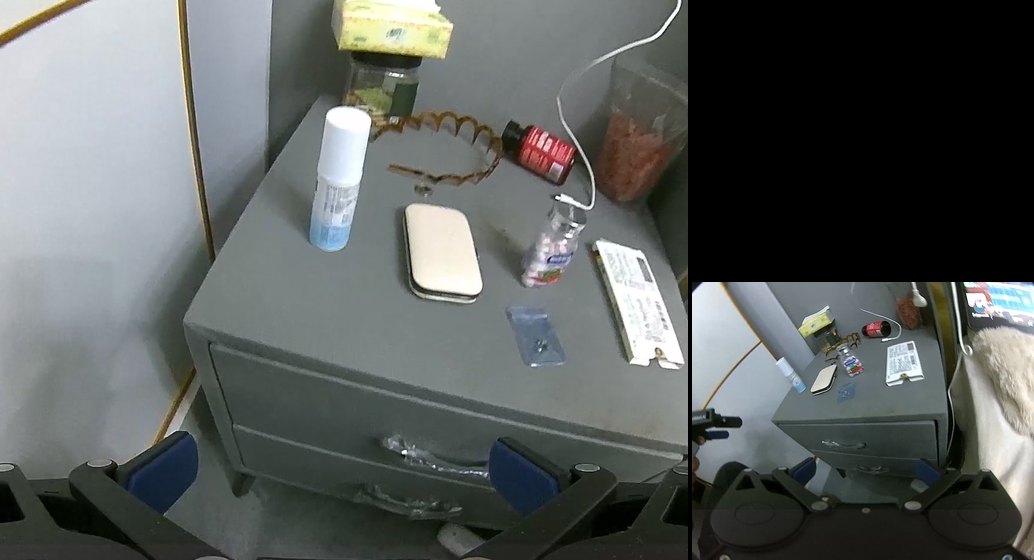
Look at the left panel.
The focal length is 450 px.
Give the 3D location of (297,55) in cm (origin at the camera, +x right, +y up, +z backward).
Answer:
(-6.1, 31.1, -57.2)

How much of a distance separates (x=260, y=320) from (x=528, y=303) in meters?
0.23

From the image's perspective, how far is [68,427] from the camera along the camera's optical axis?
0.39 meters

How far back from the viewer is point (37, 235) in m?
0.30

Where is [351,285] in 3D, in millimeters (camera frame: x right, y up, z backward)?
(6, -4, -361)

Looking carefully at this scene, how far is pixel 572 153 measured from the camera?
19.18 inches

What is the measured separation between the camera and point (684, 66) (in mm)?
428

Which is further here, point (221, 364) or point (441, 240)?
point (441, 240)

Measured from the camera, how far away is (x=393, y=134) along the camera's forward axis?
52.1 cm

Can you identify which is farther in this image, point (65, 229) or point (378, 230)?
point (378, 230)

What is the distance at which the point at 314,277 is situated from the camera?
0.36 metres

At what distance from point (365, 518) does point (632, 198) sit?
25.16 inches

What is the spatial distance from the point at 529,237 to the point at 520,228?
0.046 ft

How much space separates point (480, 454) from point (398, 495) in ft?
0.48

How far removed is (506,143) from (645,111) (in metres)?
0.20

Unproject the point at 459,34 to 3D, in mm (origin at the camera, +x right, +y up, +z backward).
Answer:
(146, 315, -510)

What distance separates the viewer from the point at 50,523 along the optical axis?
0.195 feet

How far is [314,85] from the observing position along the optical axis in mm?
604

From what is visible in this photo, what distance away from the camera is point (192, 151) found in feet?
1.70

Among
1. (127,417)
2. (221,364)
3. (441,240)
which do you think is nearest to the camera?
(221,364)

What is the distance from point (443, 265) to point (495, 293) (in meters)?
0.05

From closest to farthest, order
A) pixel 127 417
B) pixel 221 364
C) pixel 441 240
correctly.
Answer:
1. pixel 221 364
2. pixel 441 240
3. pixel 127 417

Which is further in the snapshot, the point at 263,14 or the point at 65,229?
the point at 263,14
